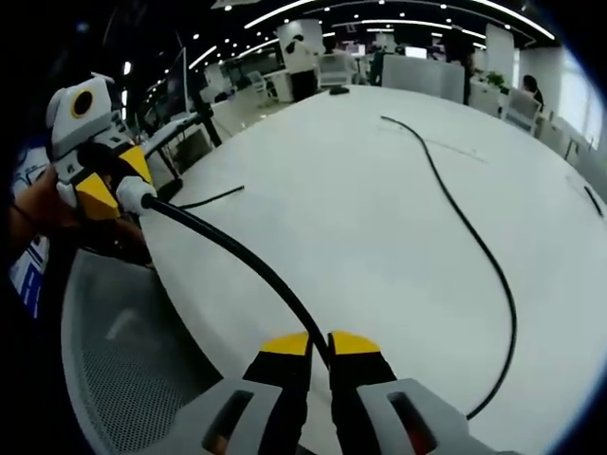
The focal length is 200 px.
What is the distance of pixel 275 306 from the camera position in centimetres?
21.2

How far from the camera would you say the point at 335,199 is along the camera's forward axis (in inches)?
11.89

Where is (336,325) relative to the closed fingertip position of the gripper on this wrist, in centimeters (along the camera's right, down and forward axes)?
(2.0, 2.8, 6.1)

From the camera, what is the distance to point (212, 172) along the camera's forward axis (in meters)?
0.46

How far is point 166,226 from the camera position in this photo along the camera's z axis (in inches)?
14.24

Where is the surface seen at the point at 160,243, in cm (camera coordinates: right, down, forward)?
(-31.3, 1.4, 32.9)

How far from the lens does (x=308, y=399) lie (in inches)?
5.60

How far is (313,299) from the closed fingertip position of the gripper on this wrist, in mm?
85

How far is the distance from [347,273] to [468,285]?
0.15 meters

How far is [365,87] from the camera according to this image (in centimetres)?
84.6

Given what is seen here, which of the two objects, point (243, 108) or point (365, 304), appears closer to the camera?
point (365, 304)

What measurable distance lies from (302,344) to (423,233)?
0.712ft

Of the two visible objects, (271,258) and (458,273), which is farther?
(271,258)

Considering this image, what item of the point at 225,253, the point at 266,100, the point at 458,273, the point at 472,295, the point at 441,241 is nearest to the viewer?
the point at 472,295

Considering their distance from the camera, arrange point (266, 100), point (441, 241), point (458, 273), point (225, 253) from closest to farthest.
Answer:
point (458, 273), point (441, 241), point (225, 253), point (266, 100)

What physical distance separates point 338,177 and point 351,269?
17.9 centimetres

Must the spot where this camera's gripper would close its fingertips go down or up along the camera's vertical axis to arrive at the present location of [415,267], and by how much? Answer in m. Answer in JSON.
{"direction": "up", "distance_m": 0.025}

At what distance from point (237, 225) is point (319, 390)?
261 millimetres

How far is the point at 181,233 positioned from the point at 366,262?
1.099ft

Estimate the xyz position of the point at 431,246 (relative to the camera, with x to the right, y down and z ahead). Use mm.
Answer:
(147, 13, 219)

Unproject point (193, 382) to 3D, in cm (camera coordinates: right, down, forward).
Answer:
(-14.3, 17.7, 16.2)

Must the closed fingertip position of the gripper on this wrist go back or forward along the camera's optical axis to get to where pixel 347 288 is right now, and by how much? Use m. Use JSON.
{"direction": "forward", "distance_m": 0.085}

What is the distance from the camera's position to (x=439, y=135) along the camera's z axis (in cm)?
39.9

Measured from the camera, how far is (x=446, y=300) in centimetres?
17.4

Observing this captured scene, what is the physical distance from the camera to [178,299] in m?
0.24

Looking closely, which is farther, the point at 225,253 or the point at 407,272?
the point at 225,253

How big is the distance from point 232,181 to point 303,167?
0.16 m
